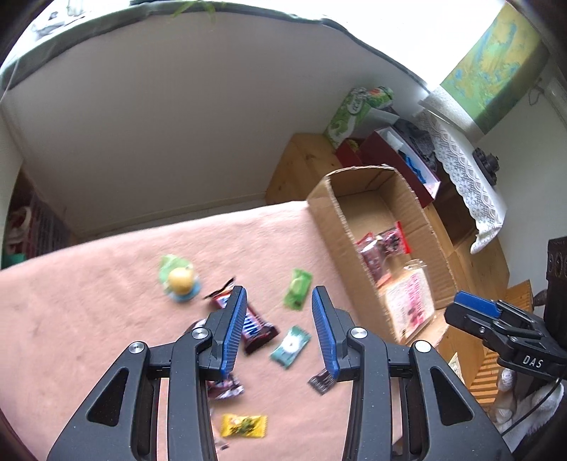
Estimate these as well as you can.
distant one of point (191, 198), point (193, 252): Point (191, 198)
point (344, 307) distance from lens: 261 millimeters
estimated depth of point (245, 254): 249 millimeters
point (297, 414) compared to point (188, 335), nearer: Point (188, 335)
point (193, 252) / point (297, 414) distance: 221 millimeters
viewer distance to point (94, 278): 175 millimeters
